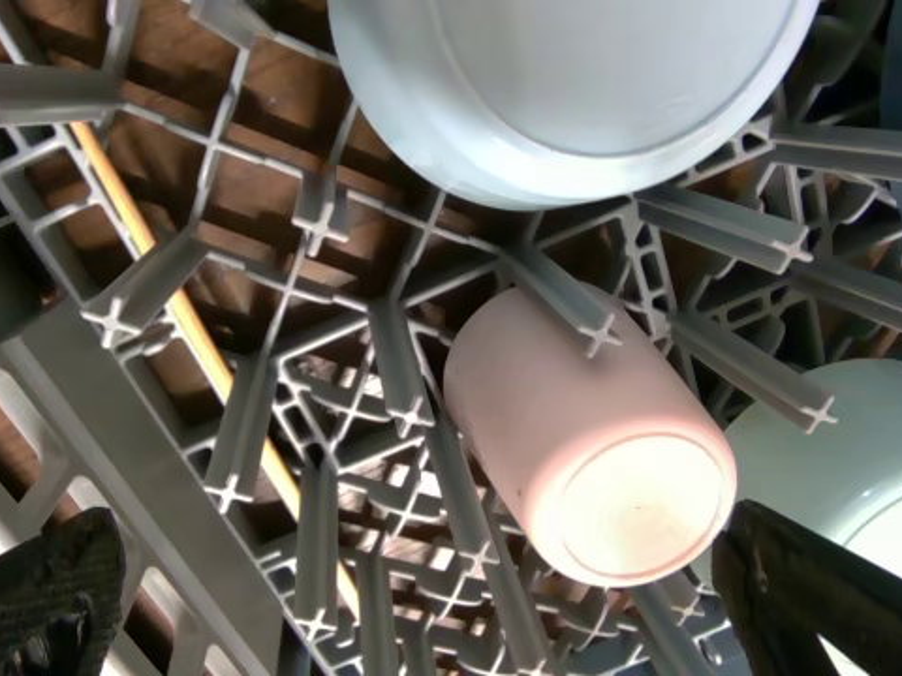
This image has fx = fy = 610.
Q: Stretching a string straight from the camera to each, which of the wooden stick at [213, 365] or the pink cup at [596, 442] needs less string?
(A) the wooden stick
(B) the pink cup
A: B
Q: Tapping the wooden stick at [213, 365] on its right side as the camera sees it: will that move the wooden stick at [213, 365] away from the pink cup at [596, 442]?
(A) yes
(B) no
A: A
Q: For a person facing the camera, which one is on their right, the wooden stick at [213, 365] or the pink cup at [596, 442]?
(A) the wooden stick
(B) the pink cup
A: A
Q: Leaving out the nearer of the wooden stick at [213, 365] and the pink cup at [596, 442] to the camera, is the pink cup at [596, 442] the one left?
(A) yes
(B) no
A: B
